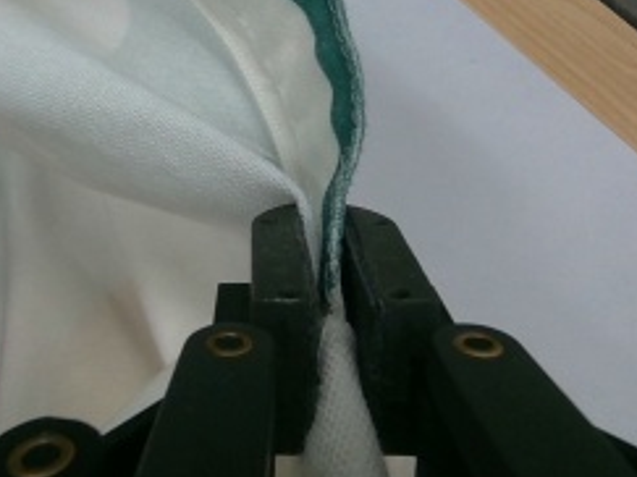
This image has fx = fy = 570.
Given the point at (533,74) and the point at (226,420), the farther one from the lens is the point at (533,74).
From the point at (525,116) to the point at (226,420) it is 25.4 cm.
In the comparison between the point at (142,334) and the point at (525,116), the closer to the camera is the point at (142,334).
The point at (596,252) has a depth from the camera of 25.9 cm.
Comparing the point at (528,224) and the point at (187,247), the smaller distance from the camera belongs to the point at (187,247).
